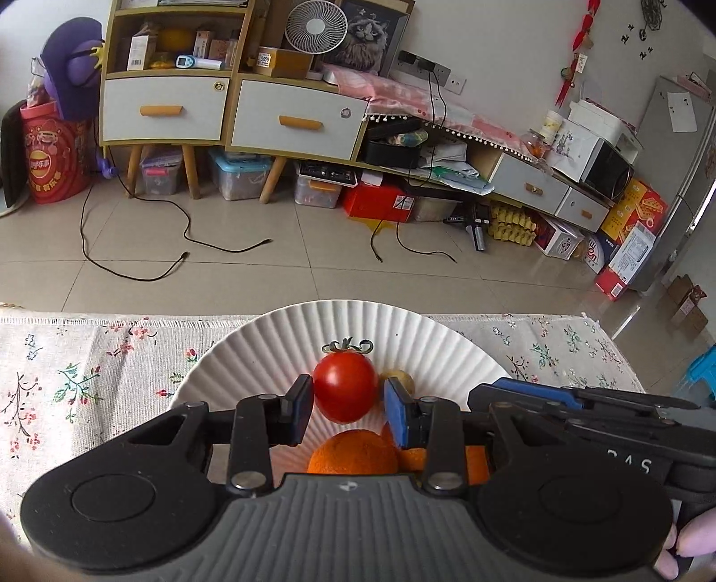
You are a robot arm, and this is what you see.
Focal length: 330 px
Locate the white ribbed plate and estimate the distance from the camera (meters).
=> 402,331, 0.208m
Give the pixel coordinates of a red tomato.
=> 343,387
